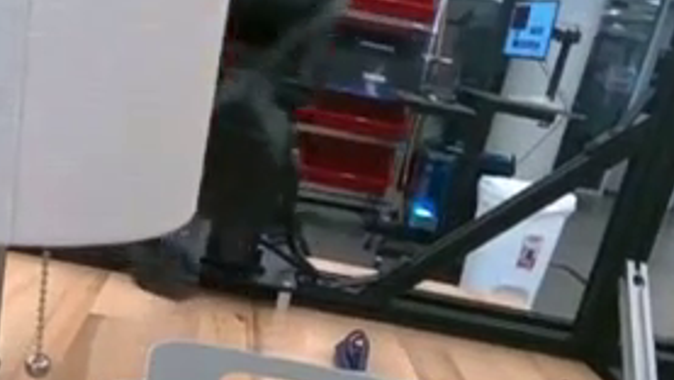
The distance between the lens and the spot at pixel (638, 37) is 473 centimetres.
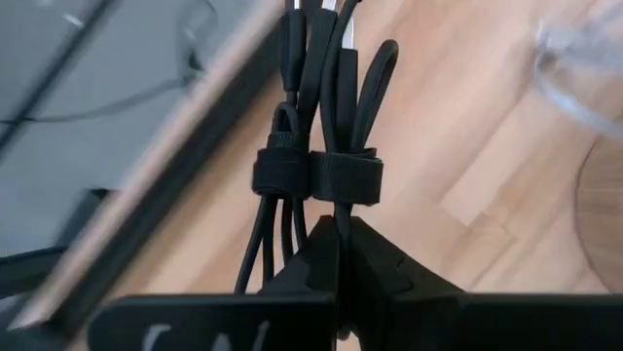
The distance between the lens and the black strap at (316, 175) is 9 centimetres.
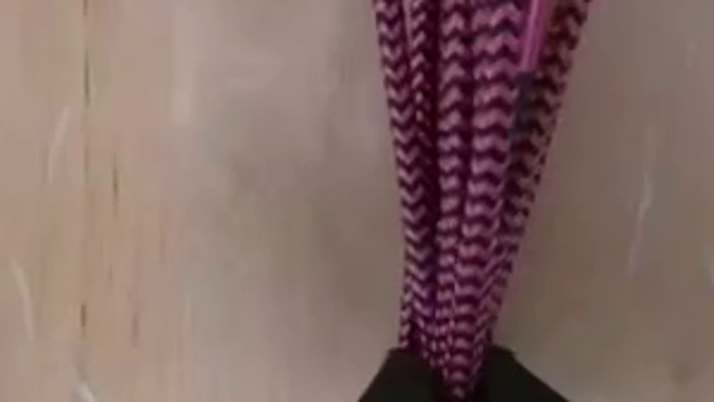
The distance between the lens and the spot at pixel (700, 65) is 9 centimetres.
